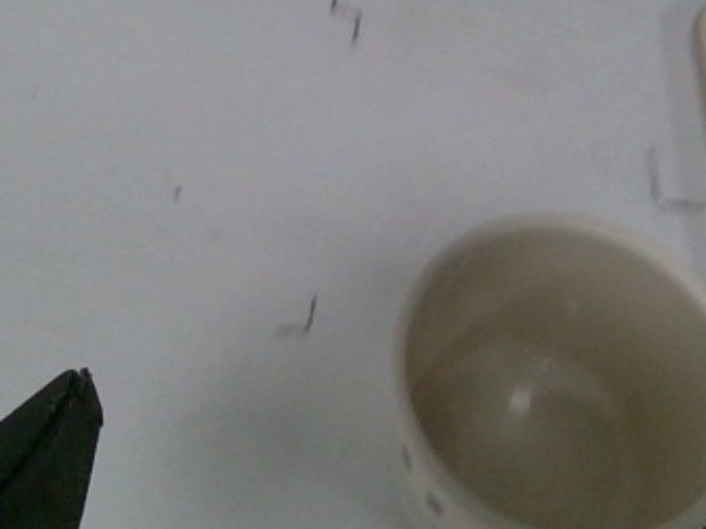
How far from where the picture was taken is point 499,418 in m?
0.294

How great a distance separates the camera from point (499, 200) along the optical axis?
14.05 inches

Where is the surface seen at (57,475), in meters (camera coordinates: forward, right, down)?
(0.090, -0.031, 0.022)

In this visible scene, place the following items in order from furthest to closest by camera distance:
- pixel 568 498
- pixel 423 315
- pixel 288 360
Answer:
1. pixel 288 360
2. pixel 568 498
3. pixel 423 315

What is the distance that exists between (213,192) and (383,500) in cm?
14.7

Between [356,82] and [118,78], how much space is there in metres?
0.113

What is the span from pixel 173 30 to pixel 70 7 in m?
0.058

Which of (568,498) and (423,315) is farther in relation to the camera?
(568,498)

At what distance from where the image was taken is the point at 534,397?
296 millimetres

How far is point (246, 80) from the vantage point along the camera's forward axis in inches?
15.40

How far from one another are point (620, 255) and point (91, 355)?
195 millimetres

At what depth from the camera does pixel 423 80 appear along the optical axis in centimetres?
39.1

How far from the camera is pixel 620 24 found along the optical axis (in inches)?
16.15

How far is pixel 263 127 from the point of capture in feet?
1.238

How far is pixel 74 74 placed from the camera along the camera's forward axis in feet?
1.292

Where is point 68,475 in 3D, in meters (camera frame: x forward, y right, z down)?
(0.093, -0.031, 0.023)

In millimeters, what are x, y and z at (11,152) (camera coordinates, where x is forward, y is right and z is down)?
(369, -152, -50)

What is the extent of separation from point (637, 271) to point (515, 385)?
0.248 feet

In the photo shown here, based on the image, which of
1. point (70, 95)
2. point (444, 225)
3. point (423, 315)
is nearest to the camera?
point (423, 315)

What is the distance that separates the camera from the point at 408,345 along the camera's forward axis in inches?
9.27

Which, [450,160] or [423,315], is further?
[450,160]
